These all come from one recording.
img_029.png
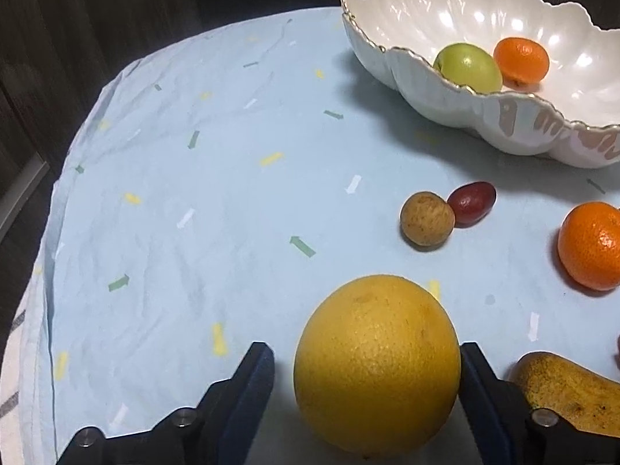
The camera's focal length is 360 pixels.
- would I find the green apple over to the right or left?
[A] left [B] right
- [B]
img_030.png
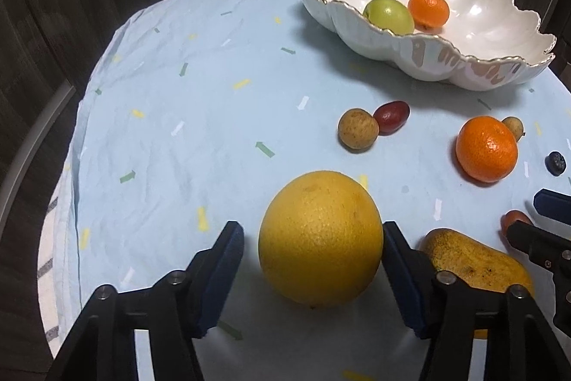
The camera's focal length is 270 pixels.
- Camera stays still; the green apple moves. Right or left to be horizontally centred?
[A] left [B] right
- [A]
